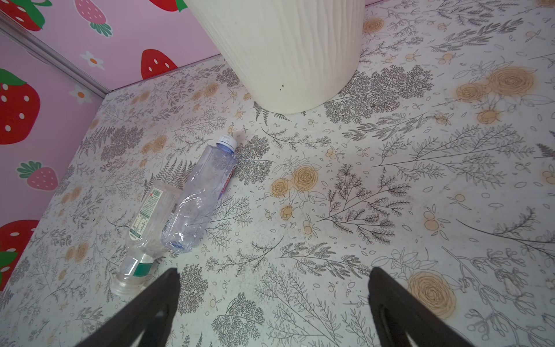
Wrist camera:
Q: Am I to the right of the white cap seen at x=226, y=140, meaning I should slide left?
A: yes
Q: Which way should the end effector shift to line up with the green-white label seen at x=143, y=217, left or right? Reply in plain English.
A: To grasp the green-white label seen at x=143, y=217, the jaws have to slide left.
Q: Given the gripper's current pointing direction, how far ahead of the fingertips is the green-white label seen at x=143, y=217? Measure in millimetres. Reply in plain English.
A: Along where the gripper points, the separation between its tips and the green-white label seen at x=143, y=217 is 177 millimetres.
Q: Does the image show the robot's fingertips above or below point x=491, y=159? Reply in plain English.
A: The robot's fingertips appear below point x=491, y=159 in the image.
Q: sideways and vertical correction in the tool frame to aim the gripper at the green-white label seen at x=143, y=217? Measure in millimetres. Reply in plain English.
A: In the tool frame, pointing the fingers straight at the green-white label seen at x=143, y=217 calls for a shift of 199 millimetres left and 110 millimetres down.
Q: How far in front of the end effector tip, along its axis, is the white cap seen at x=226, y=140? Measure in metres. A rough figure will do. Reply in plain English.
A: The approach depth from the fingertips to the white cap seen at x=226, y=140 is about 0.25 metres.
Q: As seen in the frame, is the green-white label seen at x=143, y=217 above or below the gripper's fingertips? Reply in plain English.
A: In the frame, the green-white label seen at x=143, y=217 is above the gripper's fingertips.
